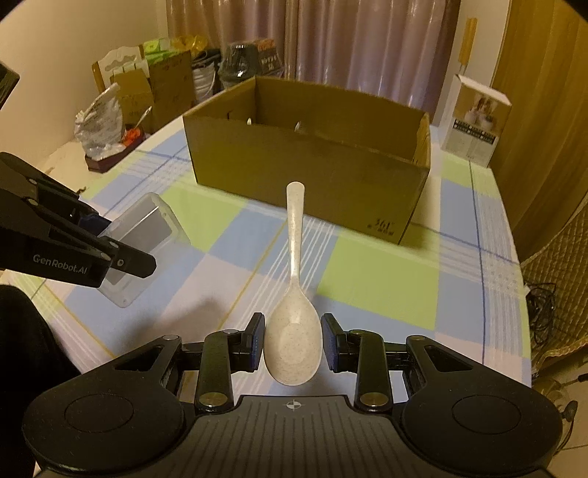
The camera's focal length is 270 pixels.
1. Please tell me the depth of the point at (277, 340) as seen from the camera.
13.3 centimeters
2. Seen from the camera, which is farther off, the point at (66, 290) or the point at (119, 135)?
the point at (119, 135)
3. Estimate the distance that separates the point at (277, 340) and the point at (119, 135).
130.1 centimeters
4. How far does the camera sit from the point at (430, 96)?
118.6 centimeters
5. How much distance lies between the point at (473, 368) and the point at (325, 93), point to point?
48.9 centimeters
6. Which is closest to the camera between the point at (101, 110) and the point at (473, 368)?
the point at (473, 368)
